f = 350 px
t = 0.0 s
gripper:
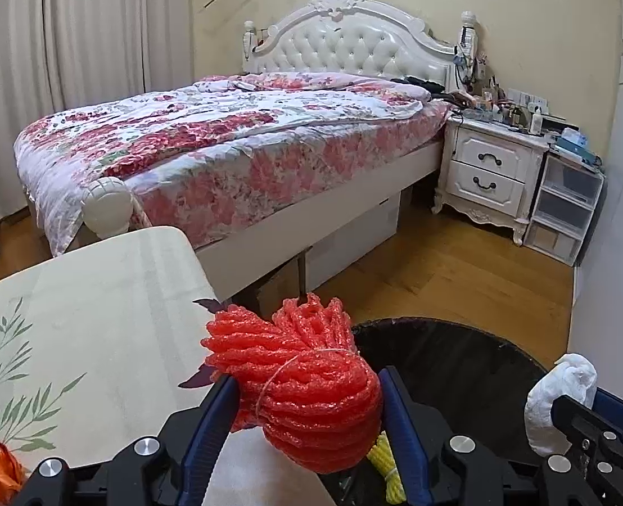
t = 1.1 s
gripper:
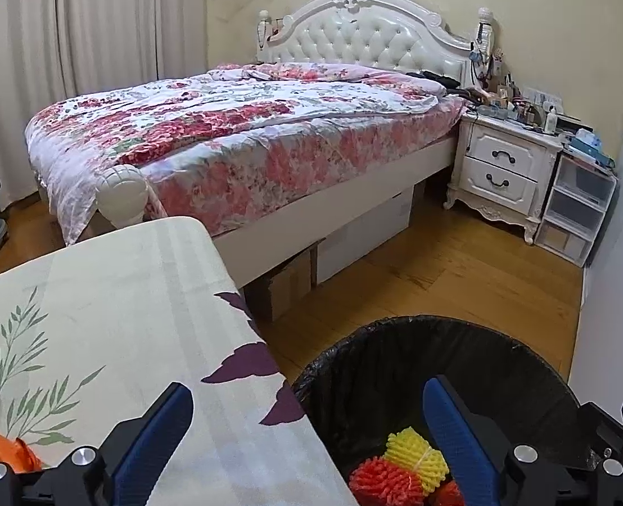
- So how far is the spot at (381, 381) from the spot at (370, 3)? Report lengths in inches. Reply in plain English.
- Somewhere around 95.2 in.
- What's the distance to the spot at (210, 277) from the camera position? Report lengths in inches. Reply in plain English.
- Depth: 10.7 in.
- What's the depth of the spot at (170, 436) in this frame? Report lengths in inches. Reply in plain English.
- 3.6 in or so.
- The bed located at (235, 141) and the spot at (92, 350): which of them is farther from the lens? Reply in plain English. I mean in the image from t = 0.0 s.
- The bed located at (235, 141) is deeper.
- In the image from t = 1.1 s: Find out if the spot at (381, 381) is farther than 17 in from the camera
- No
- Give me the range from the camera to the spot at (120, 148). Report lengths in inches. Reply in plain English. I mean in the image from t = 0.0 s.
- It's roughly 24.8 in from the lens.
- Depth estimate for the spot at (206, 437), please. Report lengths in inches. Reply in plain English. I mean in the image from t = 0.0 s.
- The depth is 3.0 in.
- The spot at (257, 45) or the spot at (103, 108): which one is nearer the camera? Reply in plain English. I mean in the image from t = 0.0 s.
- The spot at (103, 108).
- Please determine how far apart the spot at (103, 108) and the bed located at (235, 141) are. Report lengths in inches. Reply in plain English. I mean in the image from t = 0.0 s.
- I'd say 59.3 in.
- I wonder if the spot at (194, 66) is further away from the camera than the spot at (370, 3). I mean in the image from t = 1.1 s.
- Yes
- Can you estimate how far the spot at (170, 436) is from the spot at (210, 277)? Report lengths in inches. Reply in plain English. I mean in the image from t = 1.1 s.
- Just about 7.5 in.
